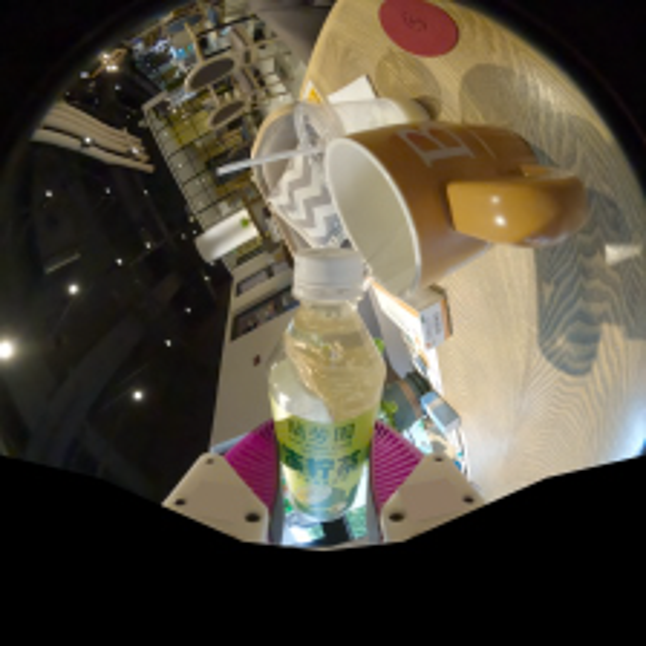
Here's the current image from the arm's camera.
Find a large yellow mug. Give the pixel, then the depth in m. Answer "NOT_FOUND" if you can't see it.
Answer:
(434, 180), 0.07 m
